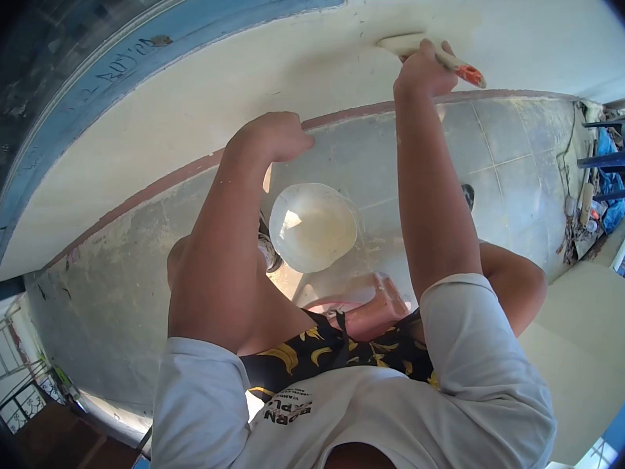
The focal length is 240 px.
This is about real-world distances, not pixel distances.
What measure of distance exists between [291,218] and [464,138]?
68.1 centimetres

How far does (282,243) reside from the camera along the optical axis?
60.3 cm

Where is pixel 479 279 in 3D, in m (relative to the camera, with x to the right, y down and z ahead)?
(0.173, 0.047, 0.201)

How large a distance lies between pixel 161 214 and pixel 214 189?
0.678 metres

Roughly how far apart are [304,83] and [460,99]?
65.8 cm

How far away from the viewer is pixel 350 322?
540mm

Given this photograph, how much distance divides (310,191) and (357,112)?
30.1cm

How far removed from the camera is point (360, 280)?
74.1cm

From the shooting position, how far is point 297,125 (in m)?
0.258

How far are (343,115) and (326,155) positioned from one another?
0.136m

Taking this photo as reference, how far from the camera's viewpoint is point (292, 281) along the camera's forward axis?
73.9 centimetres

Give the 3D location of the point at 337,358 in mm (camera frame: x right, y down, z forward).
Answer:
(43, 217, 381)

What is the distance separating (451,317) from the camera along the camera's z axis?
188 mm

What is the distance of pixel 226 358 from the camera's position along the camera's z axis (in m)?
0.201

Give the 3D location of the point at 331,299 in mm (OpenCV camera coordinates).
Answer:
(62, 208, 754)

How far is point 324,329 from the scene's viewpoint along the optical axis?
1.488 ft

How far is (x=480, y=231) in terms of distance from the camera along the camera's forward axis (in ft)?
2.365
